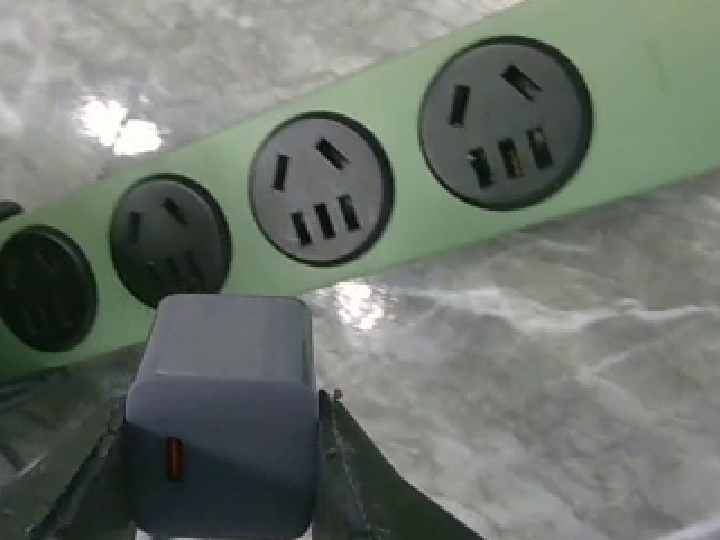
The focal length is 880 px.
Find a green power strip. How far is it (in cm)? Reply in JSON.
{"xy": [649, 28], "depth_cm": 17.6}
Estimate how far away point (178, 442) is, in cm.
13.0
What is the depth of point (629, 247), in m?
0.210
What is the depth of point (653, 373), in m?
0.212
